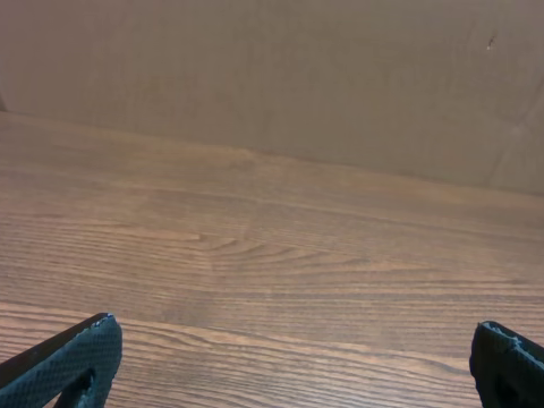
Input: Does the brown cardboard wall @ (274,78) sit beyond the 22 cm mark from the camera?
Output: Yes
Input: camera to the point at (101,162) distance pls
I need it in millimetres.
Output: 522 mm.
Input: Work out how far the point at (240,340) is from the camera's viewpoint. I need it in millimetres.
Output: The camera is 295 mm from the point at (240,340).
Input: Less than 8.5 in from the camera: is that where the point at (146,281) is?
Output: No
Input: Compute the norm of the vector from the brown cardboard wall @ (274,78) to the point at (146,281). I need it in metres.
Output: Estimated: 0.352 m.
